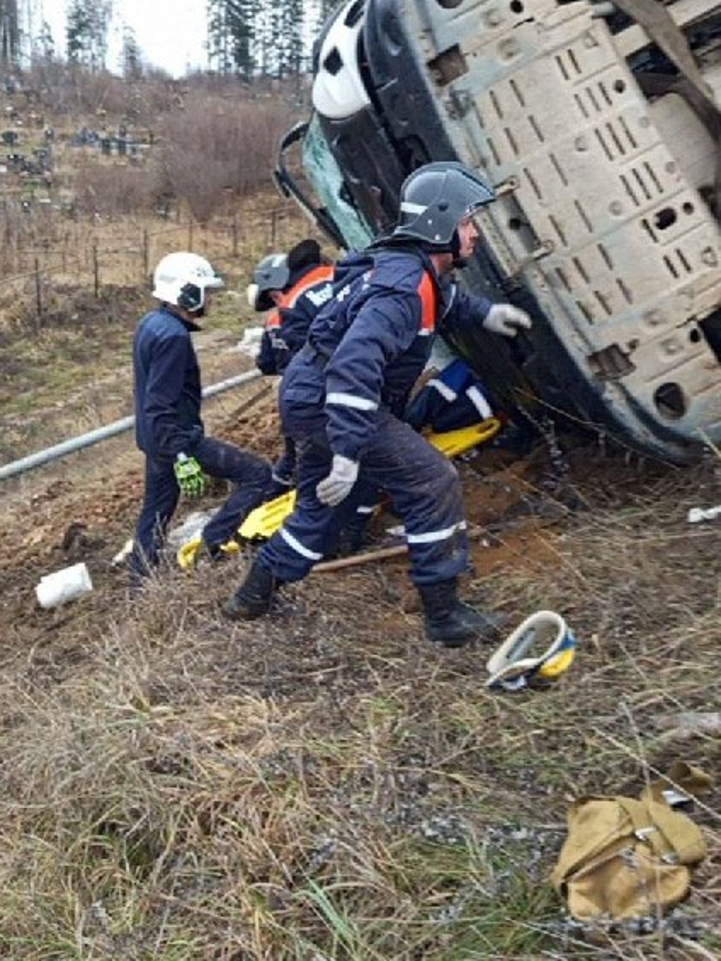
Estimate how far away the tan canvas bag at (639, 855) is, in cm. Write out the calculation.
Edges: (558, 855), (706, 855)
Real size ≈ 28.5 cm
Size in the image = 706 − 558 = 148 px
Focal length ≈ 1080 px
Depth = focal length × real size ÷ size in the image = 1080 × 28.5 ÷ 148 = 208.0 cm
